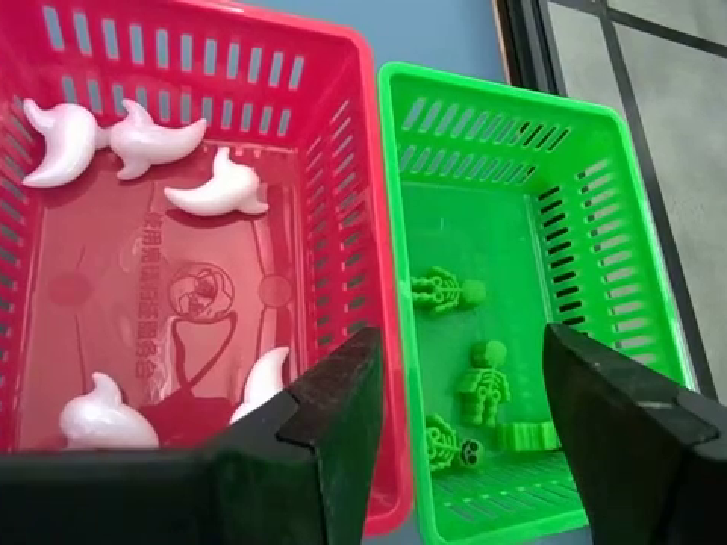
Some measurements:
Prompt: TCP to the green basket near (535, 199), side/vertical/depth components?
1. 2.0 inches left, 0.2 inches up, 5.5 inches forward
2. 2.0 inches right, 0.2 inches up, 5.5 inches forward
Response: 2

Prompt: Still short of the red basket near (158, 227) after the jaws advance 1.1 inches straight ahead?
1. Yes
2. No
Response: 1

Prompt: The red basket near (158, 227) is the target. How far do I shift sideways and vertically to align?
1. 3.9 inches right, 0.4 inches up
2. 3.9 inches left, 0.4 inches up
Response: 2

